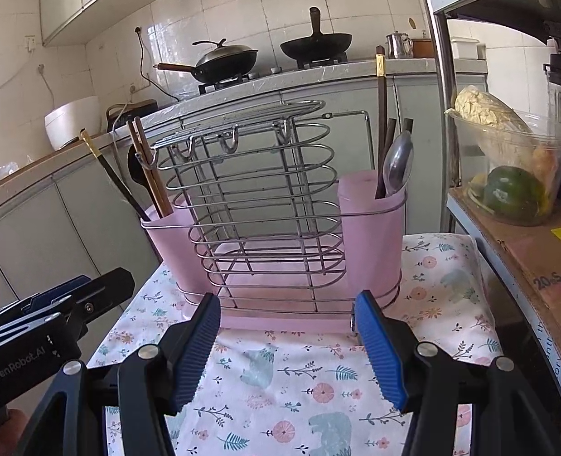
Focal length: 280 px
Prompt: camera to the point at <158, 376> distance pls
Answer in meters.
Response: 0.070 meters.

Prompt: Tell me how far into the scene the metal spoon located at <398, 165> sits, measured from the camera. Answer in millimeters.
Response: 195 millimeters.

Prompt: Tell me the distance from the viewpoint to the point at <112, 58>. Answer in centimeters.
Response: 132.4 centimeters.

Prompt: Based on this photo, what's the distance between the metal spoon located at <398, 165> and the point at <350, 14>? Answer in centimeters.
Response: 141.1 centimeters.

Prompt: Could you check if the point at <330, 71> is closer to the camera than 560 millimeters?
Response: No.

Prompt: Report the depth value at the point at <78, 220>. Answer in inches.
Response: 33.1 inches.

